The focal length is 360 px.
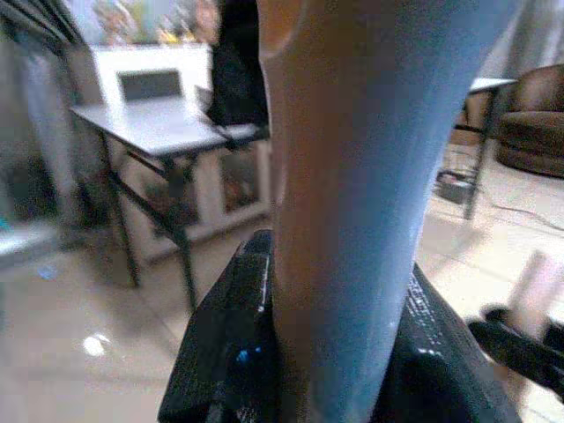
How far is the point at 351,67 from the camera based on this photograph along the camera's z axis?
0.162 feet

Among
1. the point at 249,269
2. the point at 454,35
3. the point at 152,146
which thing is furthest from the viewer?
the point at 152,146

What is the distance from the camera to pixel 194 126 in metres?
0.831

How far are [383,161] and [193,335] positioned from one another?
4.3cm

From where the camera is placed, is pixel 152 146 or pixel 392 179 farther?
pixel 152 146

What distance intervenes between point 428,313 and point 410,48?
4.2cm

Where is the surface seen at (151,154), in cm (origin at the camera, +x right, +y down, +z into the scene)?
(-25.4, -10.9, 67.3)

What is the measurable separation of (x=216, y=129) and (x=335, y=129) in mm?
776

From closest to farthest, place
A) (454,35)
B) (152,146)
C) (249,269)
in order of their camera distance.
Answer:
(454,35), (249,269), (152,146)

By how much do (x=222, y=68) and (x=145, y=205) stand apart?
0.392 metres

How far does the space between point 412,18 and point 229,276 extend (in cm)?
5.3

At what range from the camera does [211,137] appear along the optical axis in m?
0.742

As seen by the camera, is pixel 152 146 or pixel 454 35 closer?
pixel 454 35

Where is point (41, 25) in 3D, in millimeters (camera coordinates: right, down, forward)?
(-774, -592, 1124)

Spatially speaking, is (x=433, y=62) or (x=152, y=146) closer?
(x=433, y=62)

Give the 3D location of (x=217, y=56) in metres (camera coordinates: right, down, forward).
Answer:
(-0.152, -0.346, 0.791)

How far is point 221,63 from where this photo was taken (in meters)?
0.790

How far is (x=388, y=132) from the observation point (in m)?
0.053

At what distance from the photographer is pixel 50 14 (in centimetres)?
113.0

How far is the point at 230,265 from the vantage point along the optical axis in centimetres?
7.6

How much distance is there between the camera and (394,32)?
0.152ft

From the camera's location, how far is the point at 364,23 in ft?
0.151
